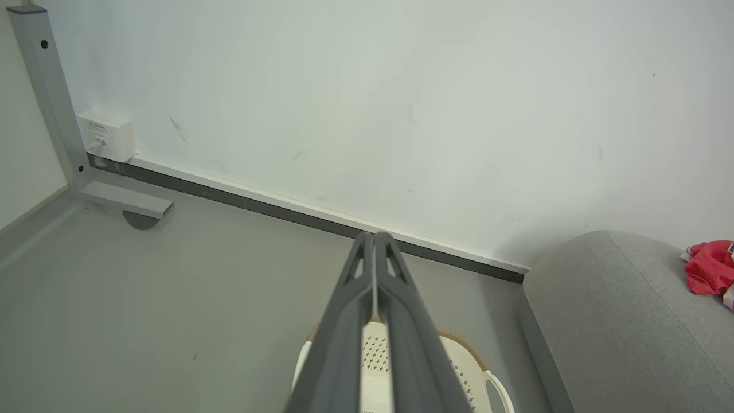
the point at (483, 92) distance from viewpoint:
540 mm
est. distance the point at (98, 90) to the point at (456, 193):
824 mm
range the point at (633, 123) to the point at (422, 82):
452 mm
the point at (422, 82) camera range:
534 mm
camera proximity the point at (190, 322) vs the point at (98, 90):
the point at (190, 322)
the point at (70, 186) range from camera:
515 mm
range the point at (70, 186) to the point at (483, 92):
821 mm
